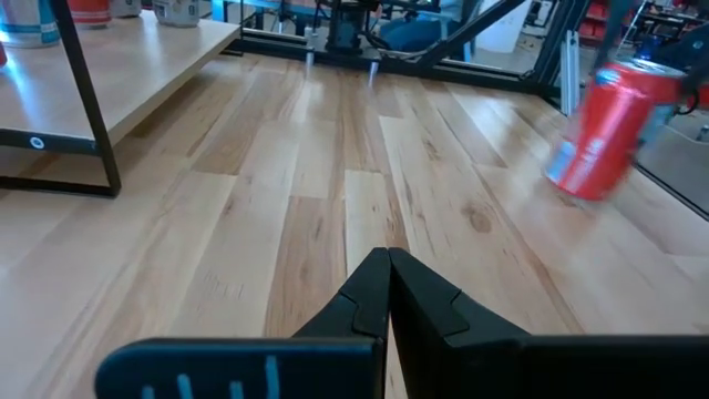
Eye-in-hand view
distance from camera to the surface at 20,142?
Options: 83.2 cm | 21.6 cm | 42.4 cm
21.6 cm

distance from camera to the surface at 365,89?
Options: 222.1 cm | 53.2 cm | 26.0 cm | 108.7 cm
53.2 cm

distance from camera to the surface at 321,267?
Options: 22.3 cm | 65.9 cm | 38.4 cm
22.3 cm

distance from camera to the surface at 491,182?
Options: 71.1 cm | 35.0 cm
35.0 cm

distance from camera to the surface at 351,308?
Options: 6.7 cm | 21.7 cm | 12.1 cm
6.7 cm

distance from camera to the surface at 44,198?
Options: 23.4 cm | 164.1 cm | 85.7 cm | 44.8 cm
23.4 cm

